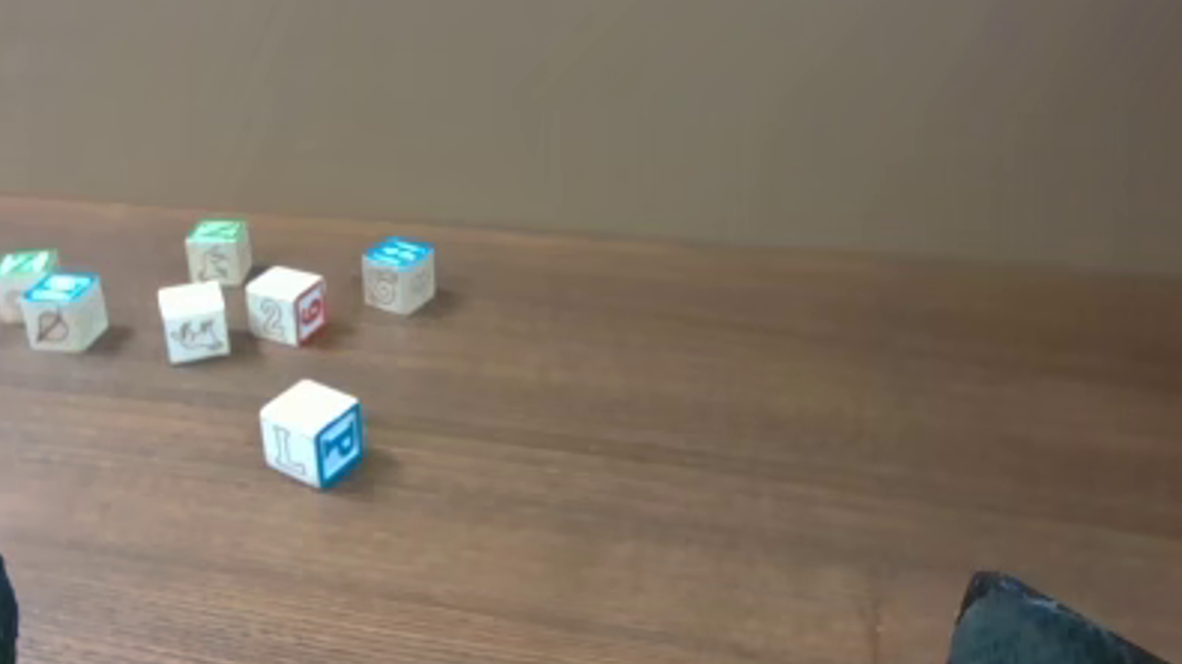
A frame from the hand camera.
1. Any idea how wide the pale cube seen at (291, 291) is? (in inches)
1.5 in
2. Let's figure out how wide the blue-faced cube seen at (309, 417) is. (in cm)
4.1 cm
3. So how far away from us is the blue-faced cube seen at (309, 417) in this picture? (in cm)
39.9 cm
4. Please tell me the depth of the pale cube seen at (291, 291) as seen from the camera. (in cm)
50.3 cm
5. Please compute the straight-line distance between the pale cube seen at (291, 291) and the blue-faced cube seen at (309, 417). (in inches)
4.6 in
